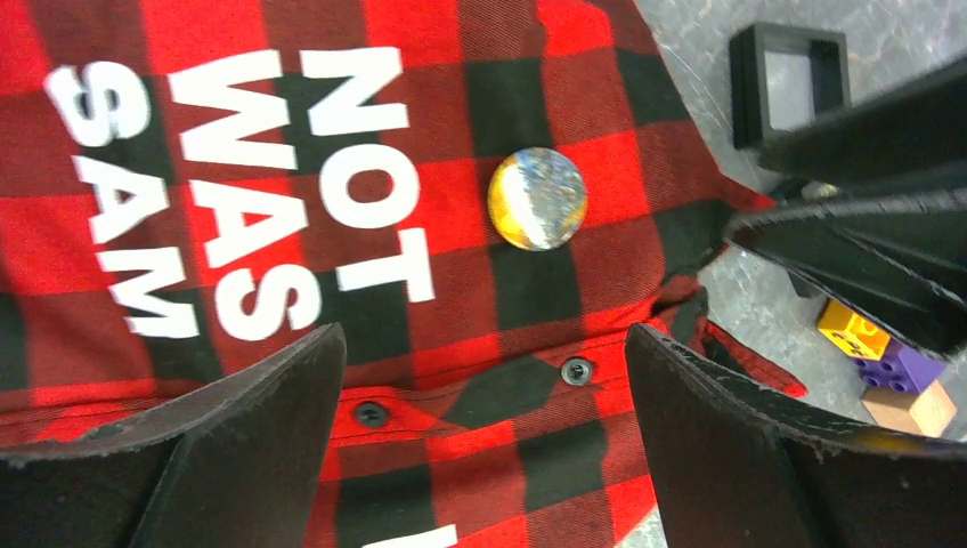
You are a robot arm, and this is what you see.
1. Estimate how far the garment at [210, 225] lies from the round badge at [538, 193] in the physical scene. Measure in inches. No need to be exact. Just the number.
5
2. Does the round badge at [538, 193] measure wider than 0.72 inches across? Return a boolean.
True
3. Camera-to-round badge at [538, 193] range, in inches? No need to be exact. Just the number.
8
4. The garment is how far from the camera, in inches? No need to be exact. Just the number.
7
